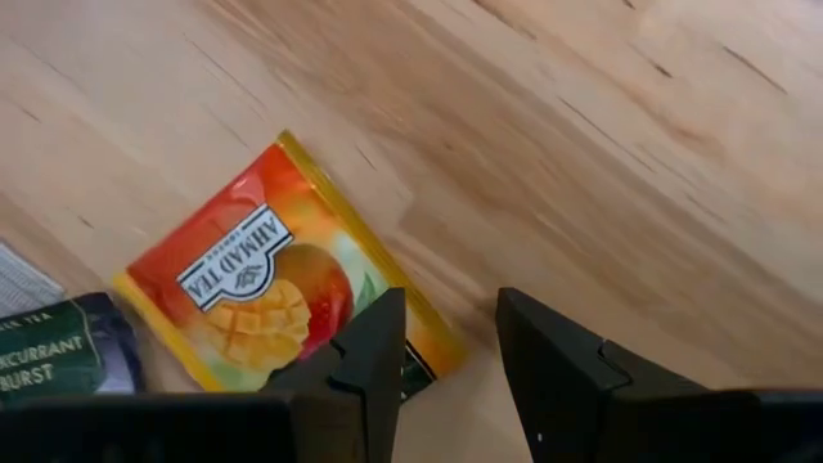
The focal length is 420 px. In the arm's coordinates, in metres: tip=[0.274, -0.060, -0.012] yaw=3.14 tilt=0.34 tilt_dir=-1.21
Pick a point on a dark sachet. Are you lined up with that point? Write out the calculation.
Dark sachet: pixel (58, 354)
Spot straight below the gripper: (459, 301)
Error right in the image: about -0.115 m
Error up in the image: about -0.017 m
Image right, in the arm's axes = (cos(yaw), sin(yaw)) = (cos(3.14), sin(3.14)) = (-1.000, 0.002)
Image up, in the arm's axes = (-sin(yaw), cos(yaw)) = (-0.002, -1.000)
Move = error right * image right + error up * image up = -0.115 * (-1.000, 0.002) + (-0.017) * (-0.002, -1.000) = (0.115, 0.017) m
Target = tip + move = (0.274, -0.060) + (0.115, 0.017) = (0.389, -0.043) m
Length of the move = sqrt(0.115^2 + 0.017^2) = 0.116 m
Lined up (within 0.02 m)? 0.116 >= 0.02, so no
